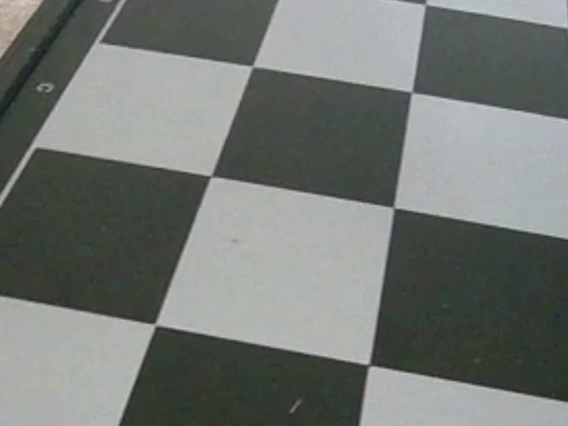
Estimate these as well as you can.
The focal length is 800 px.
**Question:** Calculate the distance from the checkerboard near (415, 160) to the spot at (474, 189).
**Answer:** 1.5 cm

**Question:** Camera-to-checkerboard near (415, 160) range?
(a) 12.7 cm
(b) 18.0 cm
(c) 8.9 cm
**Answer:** (b) 18.0 cm

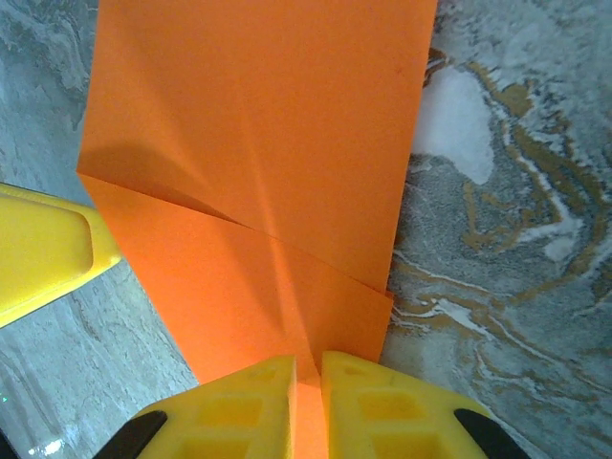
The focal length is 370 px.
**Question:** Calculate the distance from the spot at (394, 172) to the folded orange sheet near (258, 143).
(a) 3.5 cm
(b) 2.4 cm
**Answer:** (a) 3.5 cm

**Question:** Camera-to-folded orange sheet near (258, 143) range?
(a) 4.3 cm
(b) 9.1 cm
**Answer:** (b) 9.1 cm

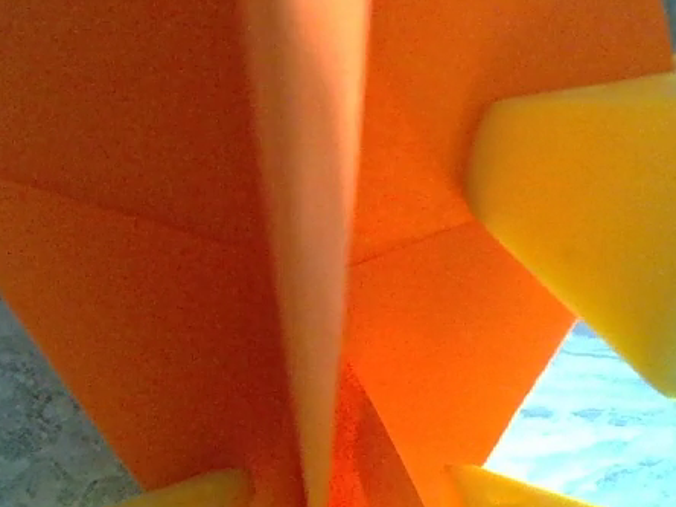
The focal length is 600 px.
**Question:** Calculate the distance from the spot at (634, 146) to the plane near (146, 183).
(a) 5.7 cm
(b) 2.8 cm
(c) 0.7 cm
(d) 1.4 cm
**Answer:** (a) 5.7 cm

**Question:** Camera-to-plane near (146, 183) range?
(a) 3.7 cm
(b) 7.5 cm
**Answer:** (b) 7.5 cm

